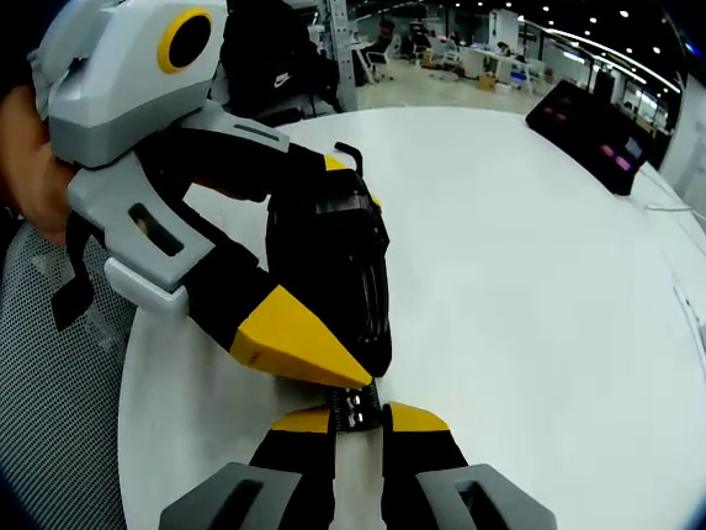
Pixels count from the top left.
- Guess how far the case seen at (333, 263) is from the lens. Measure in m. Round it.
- about 0.10 meters
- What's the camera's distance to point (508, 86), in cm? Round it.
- about 257 centimeters
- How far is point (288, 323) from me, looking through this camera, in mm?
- about 83 millimeters
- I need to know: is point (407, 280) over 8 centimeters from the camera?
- yes
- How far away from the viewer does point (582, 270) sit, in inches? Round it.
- about 6 inches
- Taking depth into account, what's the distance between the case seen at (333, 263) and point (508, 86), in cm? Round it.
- about 416 centimeters
